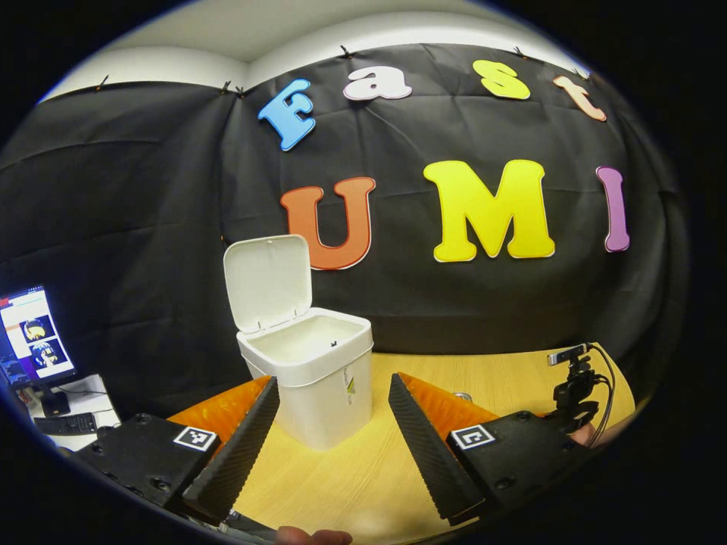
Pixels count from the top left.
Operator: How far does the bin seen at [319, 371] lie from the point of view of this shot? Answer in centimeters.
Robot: 31.8 cm
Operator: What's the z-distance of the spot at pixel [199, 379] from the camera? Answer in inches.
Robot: 27.1 in
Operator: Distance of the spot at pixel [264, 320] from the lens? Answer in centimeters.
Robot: 43.5 cm
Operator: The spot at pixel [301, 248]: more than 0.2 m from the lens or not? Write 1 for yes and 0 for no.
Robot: 1
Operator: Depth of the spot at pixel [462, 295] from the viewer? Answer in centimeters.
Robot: 61.1 cm
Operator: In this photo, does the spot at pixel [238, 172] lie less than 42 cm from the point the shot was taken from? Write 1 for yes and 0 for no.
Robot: 0
